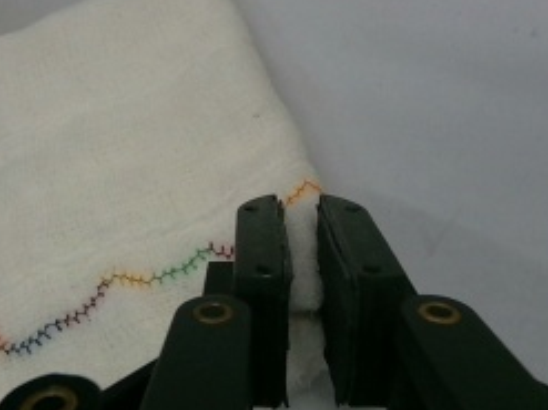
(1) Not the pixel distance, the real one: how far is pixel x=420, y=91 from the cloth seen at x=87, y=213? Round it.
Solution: Best guess: 10cm.
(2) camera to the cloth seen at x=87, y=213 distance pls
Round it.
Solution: It's 11cm away.
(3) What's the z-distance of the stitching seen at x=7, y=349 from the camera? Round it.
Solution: Roughly 10cm from the viewpoint.
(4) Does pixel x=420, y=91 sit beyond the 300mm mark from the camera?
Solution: no
